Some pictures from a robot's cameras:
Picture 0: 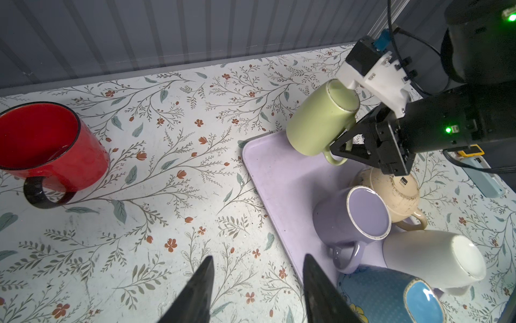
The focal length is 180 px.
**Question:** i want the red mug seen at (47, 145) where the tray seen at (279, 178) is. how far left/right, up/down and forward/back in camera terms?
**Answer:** 35.1 cm to the right, 5.4 cm down, 8.6 cm forward.

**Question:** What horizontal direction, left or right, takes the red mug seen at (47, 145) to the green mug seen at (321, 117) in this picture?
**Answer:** Right.

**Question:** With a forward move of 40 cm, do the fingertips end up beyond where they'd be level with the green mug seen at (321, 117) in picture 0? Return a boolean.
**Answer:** True

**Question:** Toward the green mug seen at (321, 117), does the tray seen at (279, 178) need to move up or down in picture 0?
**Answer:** Up.

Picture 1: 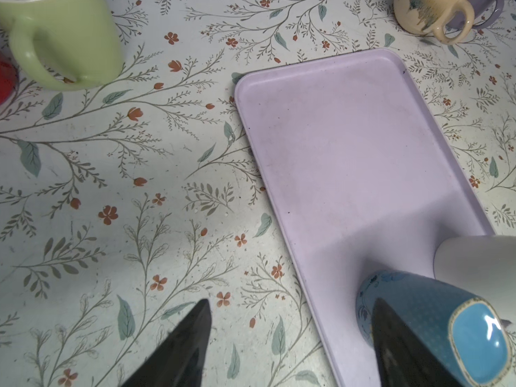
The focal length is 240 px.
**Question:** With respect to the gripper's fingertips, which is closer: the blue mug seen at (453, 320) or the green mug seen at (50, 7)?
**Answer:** The blue mug.

